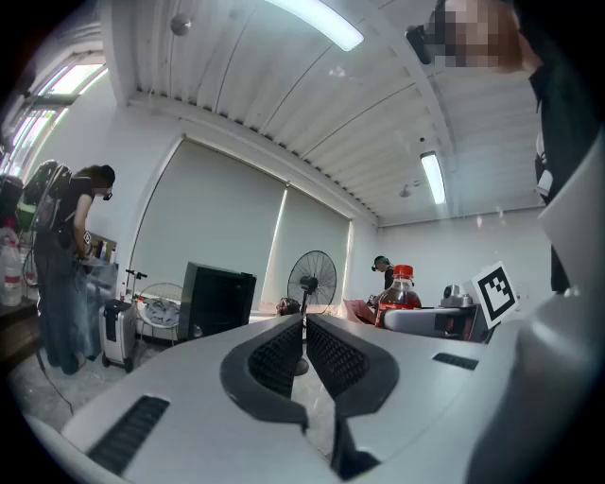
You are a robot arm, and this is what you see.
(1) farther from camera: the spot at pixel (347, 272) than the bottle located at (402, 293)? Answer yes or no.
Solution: yes
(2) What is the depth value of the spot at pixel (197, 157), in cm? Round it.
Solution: about 149 cm
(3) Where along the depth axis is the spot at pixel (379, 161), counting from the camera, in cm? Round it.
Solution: about 183 cm
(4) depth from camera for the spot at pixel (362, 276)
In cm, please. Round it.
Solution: about 310 cm
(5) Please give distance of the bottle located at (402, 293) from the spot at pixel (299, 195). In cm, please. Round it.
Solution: about 244 cm
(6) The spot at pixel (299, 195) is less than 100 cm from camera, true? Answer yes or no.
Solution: no
